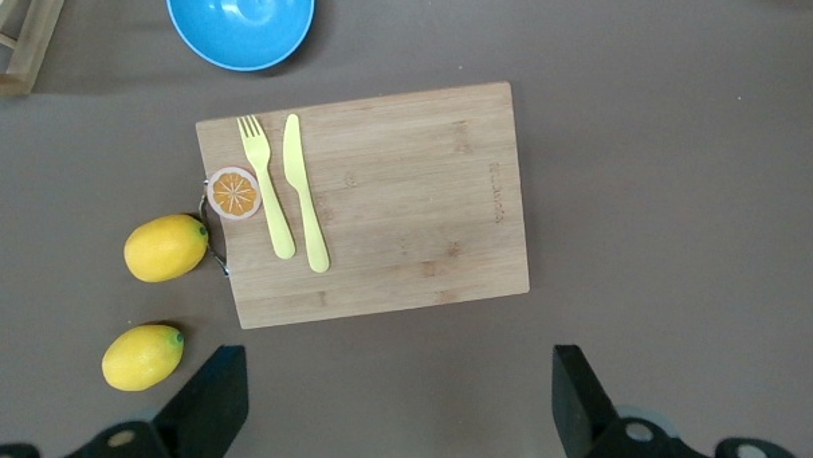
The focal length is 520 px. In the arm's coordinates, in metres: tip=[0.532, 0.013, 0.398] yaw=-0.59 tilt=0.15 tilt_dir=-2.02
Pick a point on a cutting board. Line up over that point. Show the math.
Cutting board: pixel (412, 173)
Where the gripper would land: (415, 132)
Offset right in the image ~ -0.004 m
Offset up in the image ~ -0.044 m
Image right, in the arm's axes = (cos(yaw), sin(yaw)) = (cos(-0.59), sin(-0.59)) = (0.831, -0.556)
Image up, in the arm's axes = (-sin(yaw), cos(yaw)) = (0.556, 0.831)
Move = offset right * image right + offset up * image up = -0.004 * (0.831, -0.556) + (-0.044) * (0.556, 0.831) = (-0.028, -0.034) m
Target = tip + move = (0.532, 0.013) + (-0.028, -0.034) = (0.504, -0.021) m
Distance to move = sqrt((-0.028)**2 + (-0.034)**2) = 0.044 m
Lined up to begin with (within 0.02 m)? 0.044 >= 0.02, so no
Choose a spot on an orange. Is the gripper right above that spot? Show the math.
Orange: pixel (234, 195)
Where the gripper would land: (415, 132)
Offset right in the image ~ -0.192 m
Offset up in the image ~ -0.061 m
Image right, in the arm's axes = (cos(yaw), sin(yaw)) = (cos(-0.59), sin(-0.59)) = (0.831, -0.556)
Image up, in the arm's axes = (-sin(yaw), cos(yaw)) = (0.556, 0.831)
Move = offset right * image right + offset up * image up = -0.192 * (0.831, -0.556) + (-0.061) * (0.556, 0.831) = (-0.193, 0.056) m
Target = tip + move = (0.532, 0.013) + (-0.193, 0.056) = (0.339, 0.069) m
Distance to move = sqrt((-0.193)**2 + 0.056**2) = 0.201 m
Lined up (within 0.02 m)? 0.201 >= 0.02, so no
